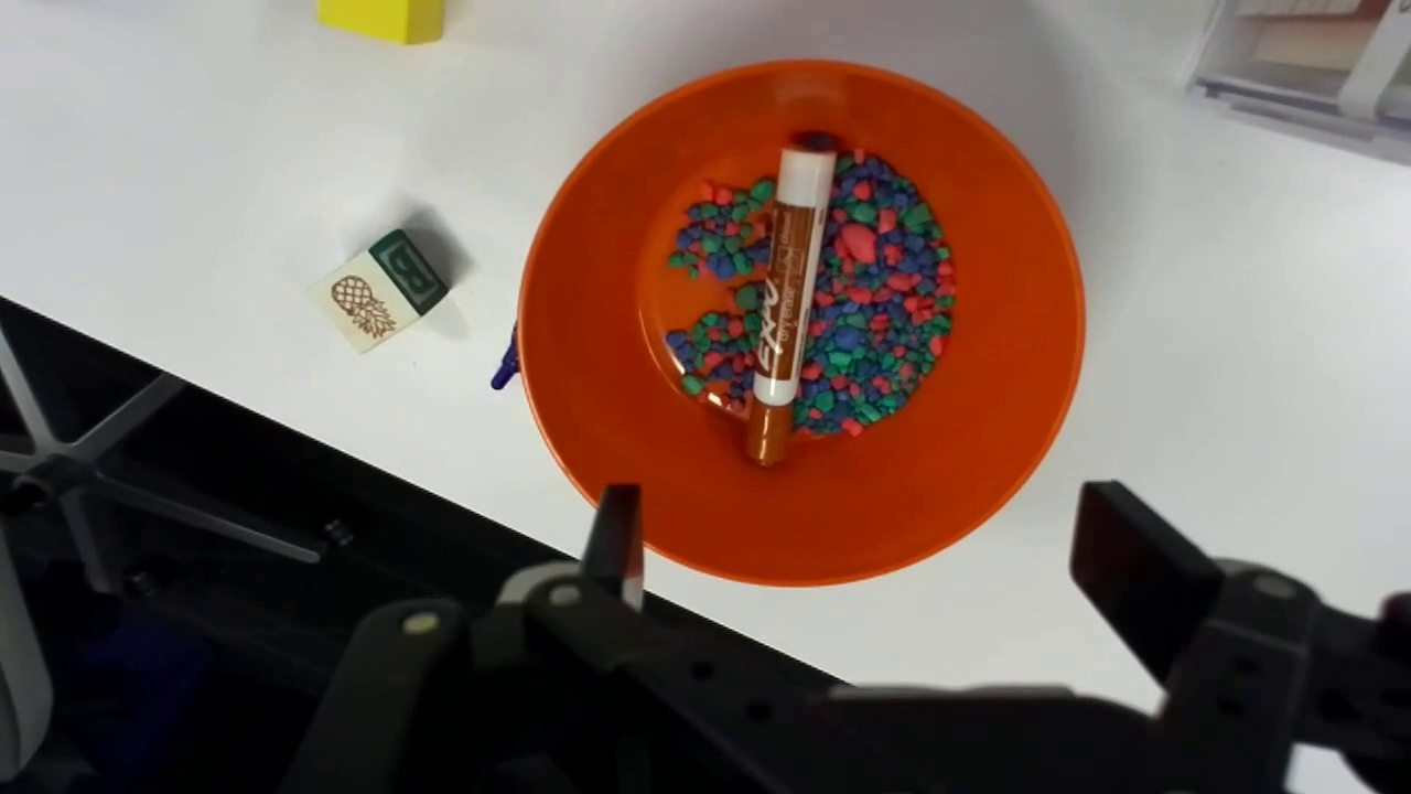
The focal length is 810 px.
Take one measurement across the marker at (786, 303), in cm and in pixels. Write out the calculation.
Actual size: about 12.5 cm
Edge pixels: (762, 464), (811, 136)
Size in pixels = sqrt((811 - 762)^2 + (464 - 136)^2) = 332 px
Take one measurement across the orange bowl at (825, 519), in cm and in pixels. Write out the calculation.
Actual size: about 17.2 cm
Edge pixels: (519, 323), (1083, 323)
Size in pixels = 1083 - 519 = 564 px
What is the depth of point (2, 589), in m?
0.74
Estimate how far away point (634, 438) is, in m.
0.31
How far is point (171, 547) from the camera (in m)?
1.31
